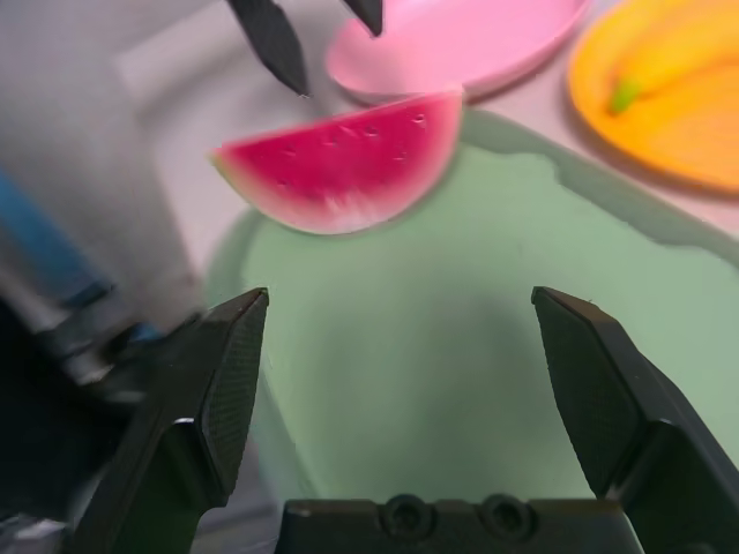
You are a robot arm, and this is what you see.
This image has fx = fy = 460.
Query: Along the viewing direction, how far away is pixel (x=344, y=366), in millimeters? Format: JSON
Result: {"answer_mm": 210}
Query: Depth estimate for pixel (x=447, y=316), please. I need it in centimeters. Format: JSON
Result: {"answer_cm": 20.9}
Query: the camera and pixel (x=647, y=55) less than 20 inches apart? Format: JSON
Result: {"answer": true}
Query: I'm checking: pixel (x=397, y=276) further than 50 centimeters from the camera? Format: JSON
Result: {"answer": false}
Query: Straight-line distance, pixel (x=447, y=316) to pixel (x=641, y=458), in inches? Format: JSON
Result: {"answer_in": 5.1}
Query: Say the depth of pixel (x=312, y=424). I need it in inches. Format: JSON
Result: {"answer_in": 7.8}
